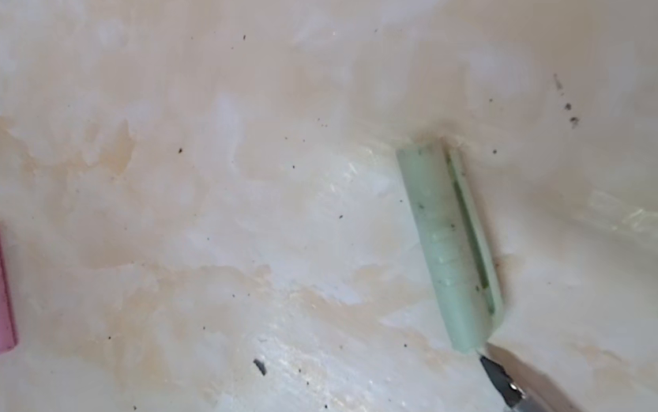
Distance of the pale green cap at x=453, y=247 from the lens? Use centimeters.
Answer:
15.8 cm
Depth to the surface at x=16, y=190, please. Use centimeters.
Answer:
22.9 cm
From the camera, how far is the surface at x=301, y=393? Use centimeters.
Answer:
19.0 cm
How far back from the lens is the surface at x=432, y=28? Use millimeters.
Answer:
163 mm
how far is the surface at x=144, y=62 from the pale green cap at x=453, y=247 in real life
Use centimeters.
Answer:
13.1 cm
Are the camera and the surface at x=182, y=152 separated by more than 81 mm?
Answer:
yes
